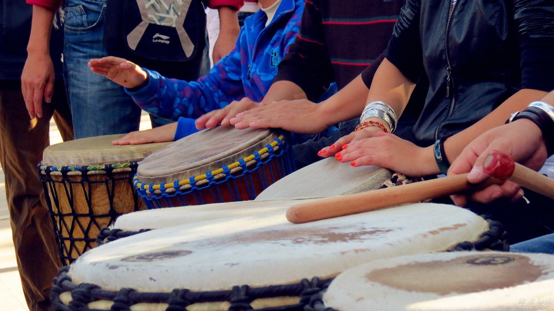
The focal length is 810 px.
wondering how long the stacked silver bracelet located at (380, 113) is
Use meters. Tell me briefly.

Maybe 0.06 m.

